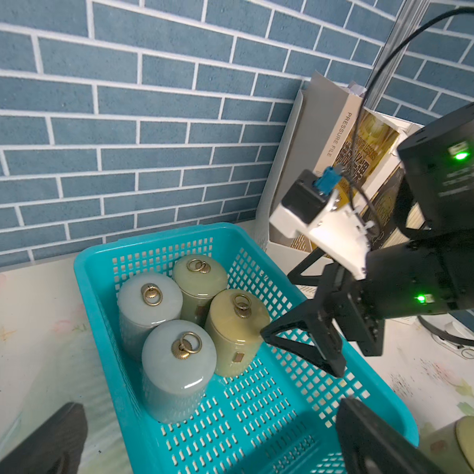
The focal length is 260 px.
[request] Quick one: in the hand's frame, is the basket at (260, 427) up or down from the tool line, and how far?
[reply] down: 24.3 cm
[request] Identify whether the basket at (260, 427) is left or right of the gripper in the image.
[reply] right
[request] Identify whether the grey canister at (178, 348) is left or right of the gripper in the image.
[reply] left
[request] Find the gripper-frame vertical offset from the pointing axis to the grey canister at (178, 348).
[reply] down: 12.0 cm
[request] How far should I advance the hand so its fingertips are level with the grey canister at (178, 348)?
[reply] roughly 14.4 cm
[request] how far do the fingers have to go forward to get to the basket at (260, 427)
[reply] roughly 14.3 cm
